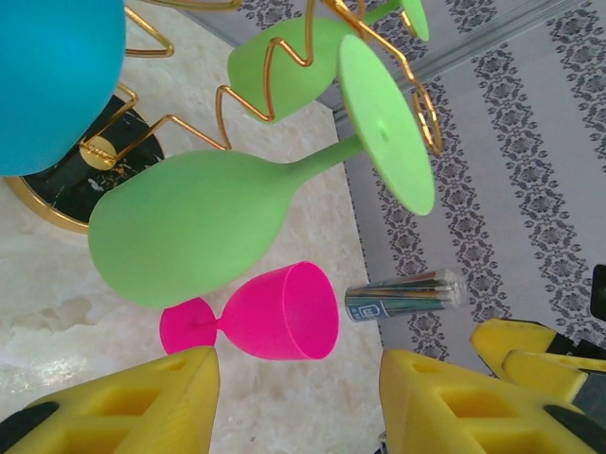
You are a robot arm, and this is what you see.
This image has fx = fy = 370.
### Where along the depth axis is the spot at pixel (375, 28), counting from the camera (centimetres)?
I'd estimate 70.1 centimetres.

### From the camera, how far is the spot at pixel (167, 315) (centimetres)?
About 39.1 centimetres.

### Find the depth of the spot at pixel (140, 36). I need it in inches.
The spot at pixel (140, 36) sits about 18.5 inches away.

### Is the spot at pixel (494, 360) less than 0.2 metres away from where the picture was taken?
no

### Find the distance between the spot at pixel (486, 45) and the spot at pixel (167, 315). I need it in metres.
It comes to 0.783 metres.

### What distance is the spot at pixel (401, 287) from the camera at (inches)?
25.0 inches, roughly.

